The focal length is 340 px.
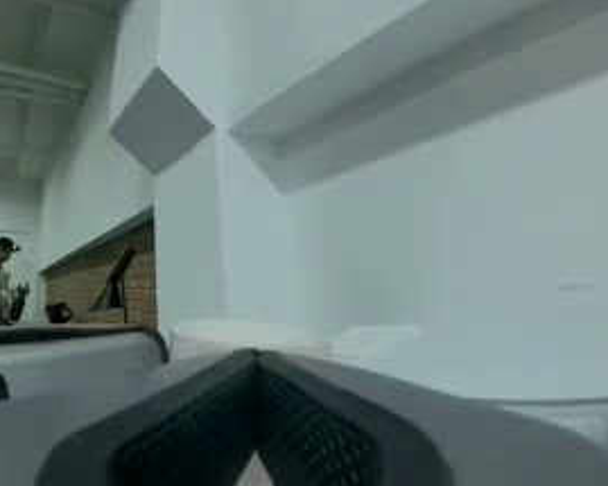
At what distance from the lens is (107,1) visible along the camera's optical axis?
1.887 meters

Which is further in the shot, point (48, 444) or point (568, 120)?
point (568, 120)

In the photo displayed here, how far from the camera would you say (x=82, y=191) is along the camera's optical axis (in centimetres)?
220.0

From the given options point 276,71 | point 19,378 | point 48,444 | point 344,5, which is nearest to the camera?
point 48,444

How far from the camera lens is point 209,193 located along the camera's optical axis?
0.778 m

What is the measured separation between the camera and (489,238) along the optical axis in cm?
53.2

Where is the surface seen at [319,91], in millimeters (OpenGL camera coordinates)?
(37, 307, -652)

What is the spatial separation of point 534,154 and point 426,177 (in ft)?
0.621

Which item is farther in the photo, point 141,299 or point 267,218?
point 141,299

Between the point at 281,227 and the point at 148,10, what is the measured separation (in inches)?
28.49

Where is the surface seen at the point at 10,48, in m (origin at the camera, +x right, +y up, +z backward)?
(-2.690, 1.710, -2.130)

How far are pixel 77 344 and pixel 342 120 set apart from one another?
70.6 cm

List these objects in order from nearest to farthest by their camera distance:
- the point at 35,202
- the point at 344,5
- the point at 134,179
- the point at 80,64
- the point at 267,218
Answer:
1. the point at 344,5
2. the point at 267,218
3. the point at 134,179
4. the point at 80,64
5. the point at 35,202

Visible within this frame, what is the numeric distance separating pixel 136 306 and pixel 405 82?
168.5cm

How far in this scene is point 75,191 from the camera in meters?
2.377

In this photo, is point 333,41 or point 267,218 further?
point 267,218

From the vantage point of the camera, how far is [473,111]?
0.534m

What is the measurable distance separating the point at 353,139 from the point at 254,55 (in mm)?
301

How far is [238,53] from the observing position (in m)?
0.746

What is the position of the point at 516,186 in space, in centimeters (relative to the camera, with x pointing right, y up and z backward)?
(33.8, 8.0, -49.8)

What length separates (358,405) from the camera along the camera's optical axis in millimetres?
84

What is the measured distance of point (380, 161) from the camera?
669 millimetres

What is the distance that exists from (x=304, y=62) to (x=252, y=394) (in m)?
0.623
